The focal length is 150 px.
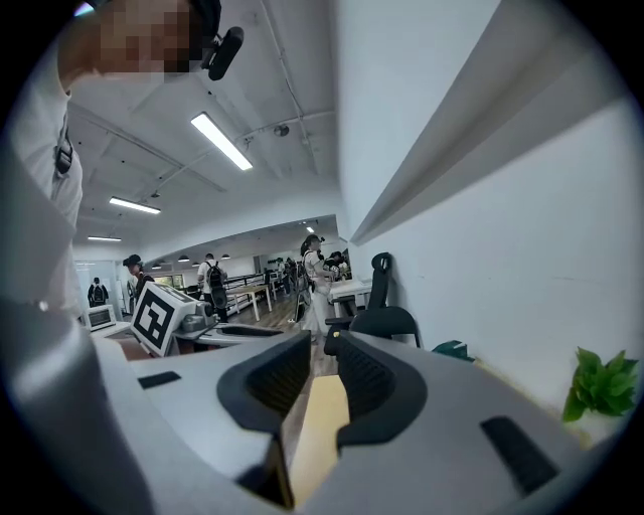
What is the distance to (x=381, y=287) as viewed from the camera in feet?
3.924

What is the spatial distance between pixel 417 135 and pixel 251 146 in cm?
299.2

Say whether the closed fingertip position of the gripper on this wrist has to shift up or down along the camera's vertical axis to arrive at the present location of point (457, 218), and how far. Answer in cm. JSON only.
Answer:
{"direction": "up", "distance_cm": 20.0}

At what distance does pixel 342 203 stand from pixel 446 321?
317.6 cm

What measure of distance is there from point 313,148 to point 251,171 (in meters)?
1.678

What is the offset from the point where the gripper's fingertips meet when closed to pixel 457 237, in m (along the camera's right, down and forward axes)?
(0.527, -0.129, 0.373)

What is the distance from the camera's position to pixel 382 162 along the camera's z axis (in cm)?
67.7

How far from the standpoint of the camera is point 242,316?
386.1 centimetres

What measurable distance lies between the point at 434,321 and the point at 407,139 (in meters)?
0.875

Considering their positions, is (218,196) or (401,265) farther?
(218,196)

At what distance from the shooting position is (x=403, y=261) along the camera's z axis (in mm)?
1058

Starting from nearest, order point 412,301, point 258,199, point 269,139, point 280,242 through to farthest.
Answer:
1. point 412,301
2. point 269,139
3. point 258,199
4. point 280,242

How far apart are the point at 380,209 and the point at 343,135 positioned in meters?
1.119

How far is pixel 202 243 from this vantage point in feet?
11.892

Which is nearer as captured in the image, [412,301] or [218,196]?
[412,301]

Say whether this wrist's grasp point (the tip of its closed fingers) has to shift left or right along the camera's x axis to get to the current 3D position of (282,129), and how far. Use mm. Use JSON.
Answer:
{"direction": "left", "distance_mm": 546}

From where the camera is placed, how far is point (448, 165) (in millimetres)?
430

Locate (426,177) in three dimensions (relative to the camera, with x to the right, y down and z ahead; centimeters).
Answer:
(48.1, -37.6, 59.0)

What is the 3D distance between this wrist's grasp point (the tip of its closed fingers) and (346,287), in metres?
2.091

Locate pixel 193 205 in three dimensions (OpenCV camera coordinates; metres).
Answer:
(-3.870, -1.534, 3.578)

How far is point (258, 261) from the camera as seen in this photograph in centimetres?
483.8

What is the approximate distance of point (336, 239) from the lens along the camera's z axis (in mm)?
4833

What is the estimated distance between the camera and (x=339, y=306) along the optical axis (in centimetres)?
204.1

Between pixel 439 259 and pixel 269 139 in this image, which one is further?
pixel 269 139

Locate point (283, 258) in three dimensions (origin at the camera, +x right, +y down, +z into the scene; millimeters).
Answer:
(-1324, 25, 4843)

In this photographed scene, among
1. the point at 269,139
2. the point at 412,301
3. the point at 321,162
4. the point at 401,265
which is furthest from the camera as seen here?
the point at 321,162

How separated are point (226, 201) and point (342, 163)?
3.218m
